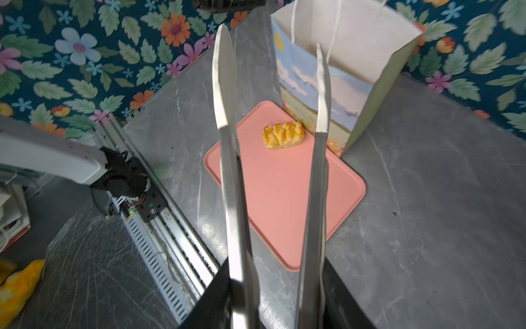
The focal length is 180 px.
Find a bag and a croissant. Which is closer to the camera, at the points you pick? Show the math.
Bag: at (368, 39), depth ≈ 33.6 cm
Croissant: at (282, 135), depth ≈ 48.4 cm
Depths: 33.6 < 48.4
Closer: bag
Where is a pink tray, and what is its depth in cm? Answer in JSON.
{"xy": [276, 170], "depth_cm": 50.2}
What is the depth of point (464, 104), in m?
0.510
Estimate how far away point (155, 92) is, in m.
0.724
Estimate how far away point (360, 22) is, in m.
0.326
